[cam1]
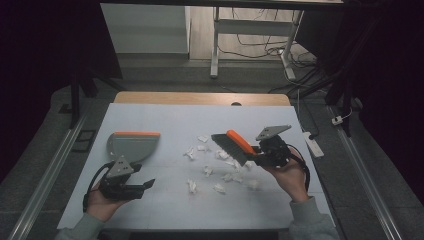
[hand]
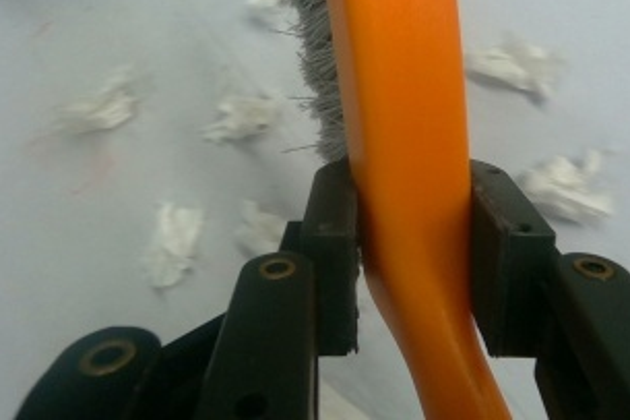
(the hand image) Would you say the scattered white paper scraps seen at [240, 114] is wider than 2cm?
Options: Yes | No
Yes
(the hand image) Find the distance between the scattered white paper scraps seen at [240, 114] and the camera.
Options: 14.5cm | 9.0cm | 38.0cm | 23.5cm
23.5cm
